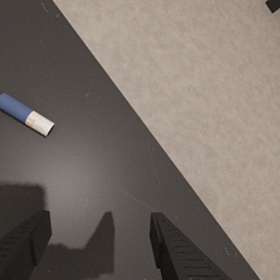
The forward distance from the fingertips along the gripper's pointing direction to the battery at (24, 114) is 0.07 m.
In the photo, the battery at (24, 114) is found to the left of the gripper.
